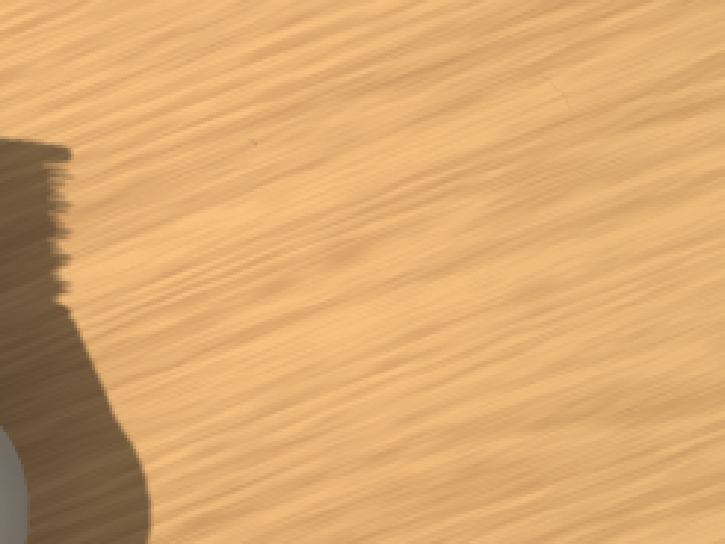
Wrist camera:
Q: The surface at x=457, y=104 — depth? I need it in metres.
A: 0.162m
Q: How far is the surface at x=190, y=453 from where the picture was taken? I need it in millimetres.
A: 171mm
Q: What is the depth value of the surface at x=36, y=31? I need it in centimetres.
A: 17.1cm
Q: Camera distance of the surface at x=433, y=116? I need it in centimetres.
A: 16.3cm
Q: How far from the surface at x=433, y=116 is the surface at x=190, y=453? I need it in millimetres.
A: 67mm
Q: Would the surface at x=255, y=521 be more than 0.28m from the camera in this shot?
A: nope
